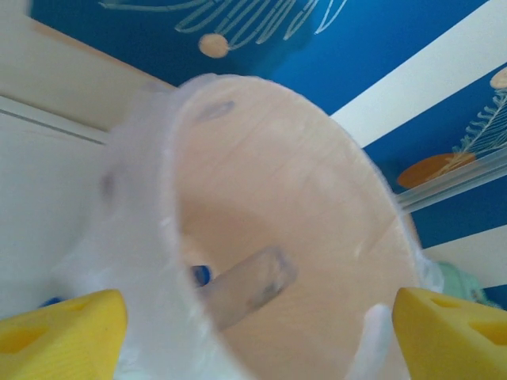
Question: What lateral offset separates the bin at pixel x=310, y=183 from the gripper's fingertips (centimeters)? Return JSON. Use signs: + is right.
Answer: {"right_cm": 6.0}

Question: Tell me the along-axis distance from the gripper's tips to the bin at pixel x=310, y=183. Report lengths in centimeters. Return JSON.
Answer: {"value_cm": 25.1}

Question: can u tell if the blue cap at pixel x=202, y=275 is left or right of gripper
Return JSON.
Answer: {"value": "left"}

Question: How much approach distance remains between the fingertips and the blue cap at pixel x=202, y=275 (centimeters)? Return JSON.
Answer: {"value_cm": 28.7}

